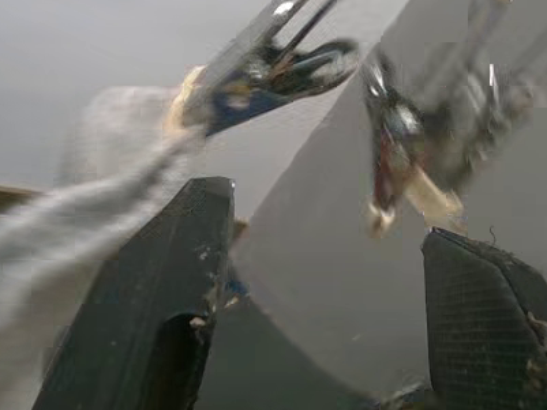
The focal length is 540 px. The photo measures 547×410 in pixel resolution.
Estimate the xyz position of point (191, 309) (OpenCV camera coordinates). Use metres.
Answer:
(-0.010, 0.013, 0.066)

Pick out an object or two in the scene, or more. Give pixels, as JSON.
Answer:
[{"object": "silver clip", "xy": [266, 72]}]

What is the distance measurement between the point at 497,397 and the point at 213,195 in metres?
0.05

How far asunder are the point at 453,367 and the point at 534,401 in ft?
0.06

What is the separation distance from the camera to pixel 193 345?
0.219ft

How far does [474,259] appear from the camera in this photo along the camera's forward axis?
86 mm

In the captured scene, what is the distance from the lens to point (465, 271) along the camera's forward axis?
8.7cm

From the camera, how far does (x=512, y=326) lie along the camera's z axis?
7.2 centimetres

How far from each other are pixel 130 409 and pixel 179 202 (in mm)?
35

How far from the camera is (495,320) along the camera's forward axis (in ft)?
0.25

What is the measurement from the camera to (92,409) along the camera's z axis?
58 millimetres

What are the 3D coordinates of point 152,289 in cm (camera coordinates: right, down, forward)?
(-1.5, 1.1, 6.8)

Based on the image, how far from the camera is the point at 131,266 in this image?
0.07 metres

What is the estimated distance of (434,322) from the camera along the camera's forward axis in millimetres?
93

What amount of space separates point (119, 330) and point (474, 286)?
53mm
